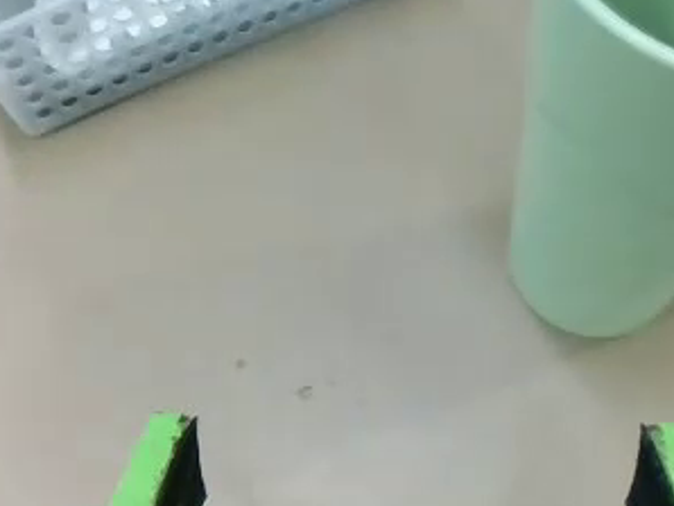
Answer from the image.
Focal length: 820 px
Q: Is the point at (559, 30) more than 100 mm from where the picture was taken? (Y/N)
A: Y.
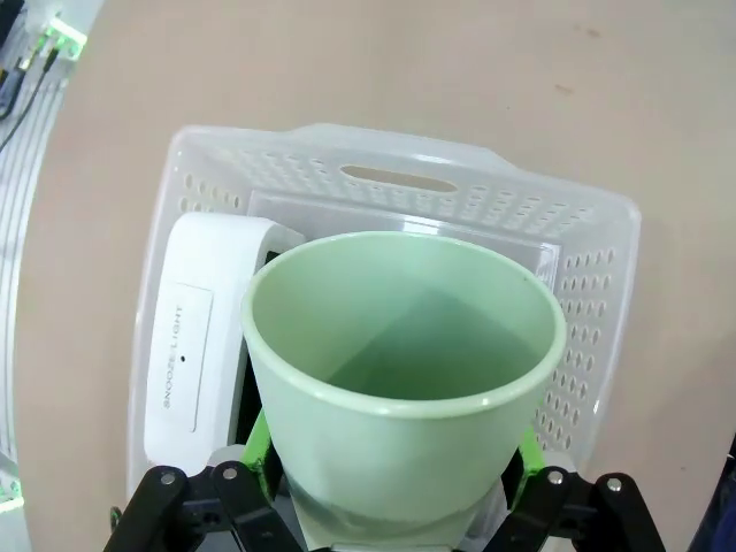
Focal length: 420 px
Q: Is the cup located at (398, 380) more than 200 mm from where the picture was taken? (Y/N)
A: N.
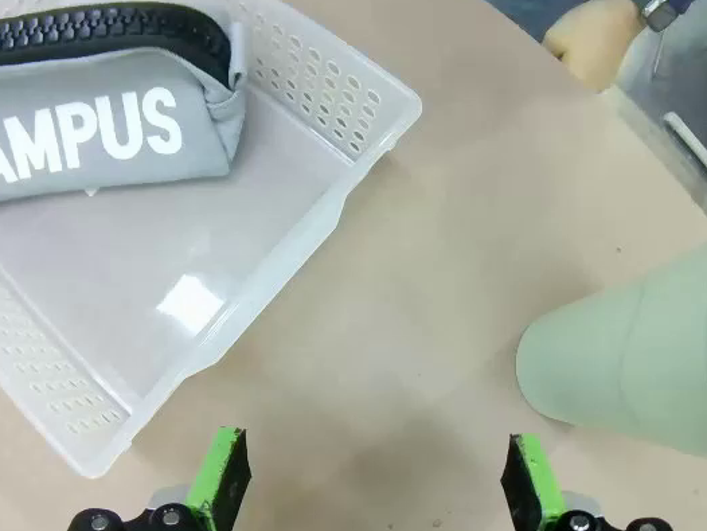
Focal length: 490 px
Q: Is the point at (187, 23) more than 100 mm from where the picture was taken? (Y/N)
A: Y.
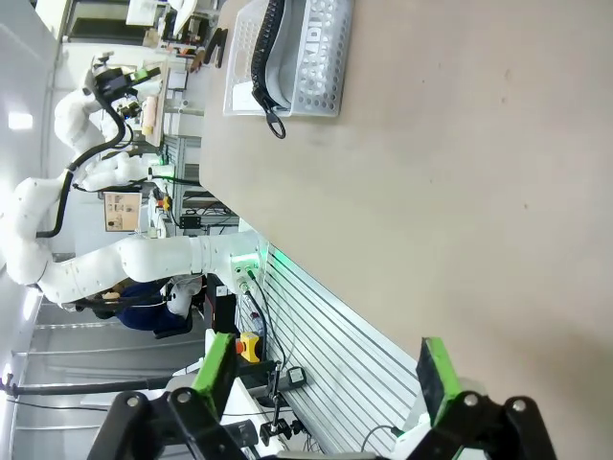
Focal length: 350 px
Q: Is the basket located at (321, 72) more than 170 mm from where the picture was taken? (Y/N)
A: Y.
